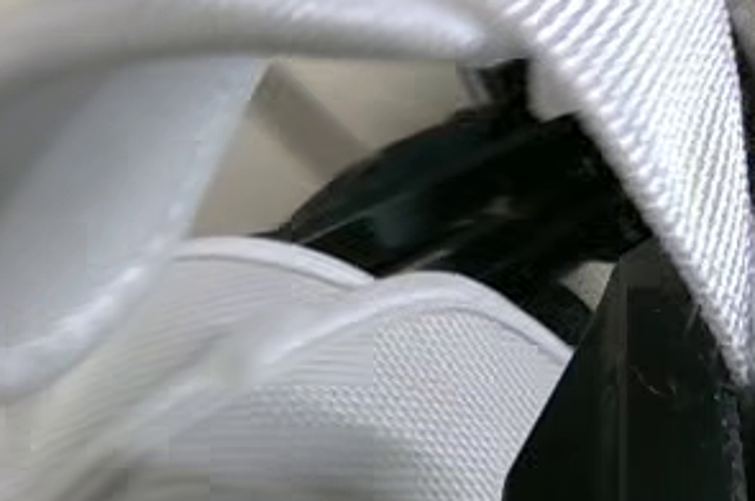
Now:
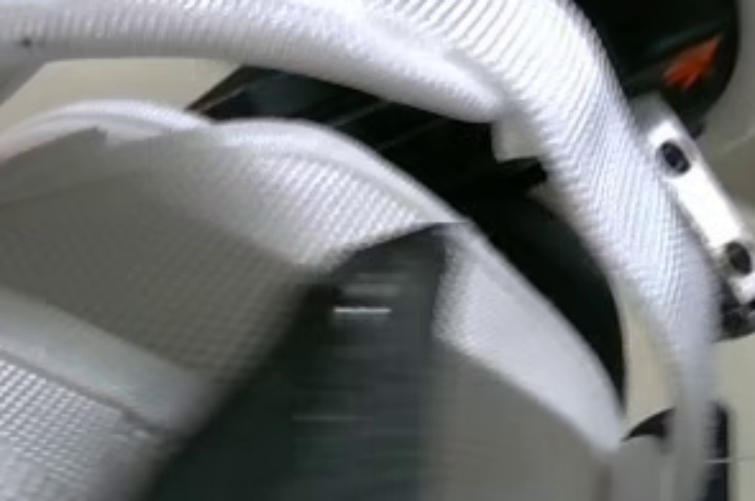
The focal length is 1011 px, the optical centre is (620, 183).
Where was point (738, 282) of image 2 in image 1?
out of view
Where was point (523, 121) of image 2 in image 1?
moved
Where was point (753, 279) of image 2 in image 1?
out of view
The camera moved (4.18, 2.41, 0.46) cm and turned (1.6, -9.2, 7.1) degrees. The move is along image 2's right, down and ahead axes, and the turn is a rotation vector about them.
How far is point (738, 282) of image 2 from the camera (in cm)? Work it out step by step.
In image 1: out of view, so can't triangulate
Estimated depth ≈ 16.3 cm
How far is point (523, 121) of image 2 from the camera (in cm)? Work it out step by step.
In image 1: it moved, so can't triangulate
Estimated depth ≈ 9.0 cm
